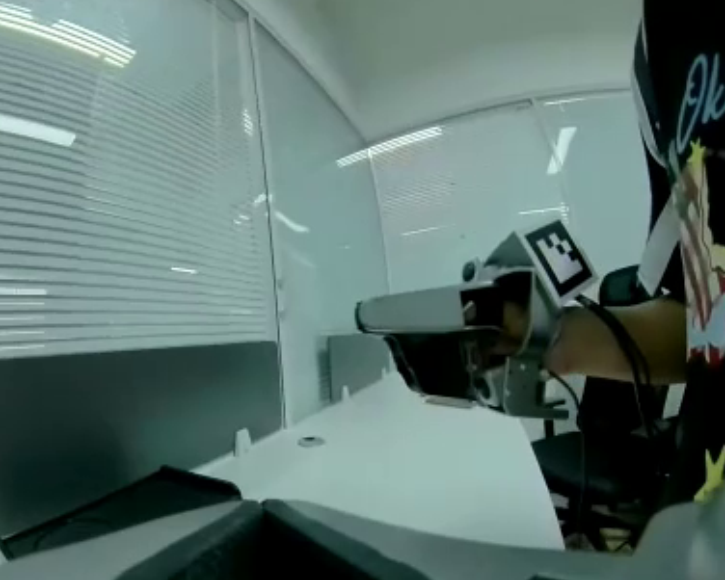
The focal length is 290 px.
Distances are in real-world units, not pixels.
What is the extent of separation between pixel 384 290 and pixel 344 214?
573 mm

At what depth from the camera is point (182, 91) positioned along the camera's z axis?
550 mm

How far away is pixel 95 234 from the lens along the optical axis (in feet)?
1.07

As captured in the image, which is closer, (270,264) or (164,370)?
(164,370)

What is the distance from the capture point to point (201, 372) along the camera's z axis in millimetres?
441

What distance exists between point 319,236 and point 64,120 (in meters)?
0.82

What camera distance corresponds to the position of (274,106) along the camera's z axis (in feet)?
3.03

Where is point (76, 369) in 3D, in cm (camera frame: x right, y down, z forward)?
(-35.3, 8.6, 23.7)

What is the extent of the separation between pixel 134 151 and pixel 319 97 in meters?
1.16

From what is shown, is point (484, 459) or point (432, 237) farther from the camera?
point (432, 237)

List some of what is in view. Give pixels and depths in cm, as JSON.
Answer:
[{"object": "grey partition screen", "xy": [70, 424], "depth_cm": 21.1}]

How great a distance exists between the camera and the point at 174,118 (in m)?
0.52

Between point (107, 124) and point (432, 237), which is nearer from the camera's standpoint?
point (107, 124)

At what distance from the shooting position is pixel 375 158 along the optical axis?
1951mm

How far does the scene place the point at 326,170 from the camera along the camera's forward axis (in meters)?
1.23

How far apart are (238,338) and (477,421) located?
644 millimetres

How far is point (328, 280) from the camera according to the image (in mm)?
1065

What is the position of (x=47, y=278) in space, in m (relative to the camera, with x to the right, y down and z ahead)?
(-0.407, -0.042, 0.244)
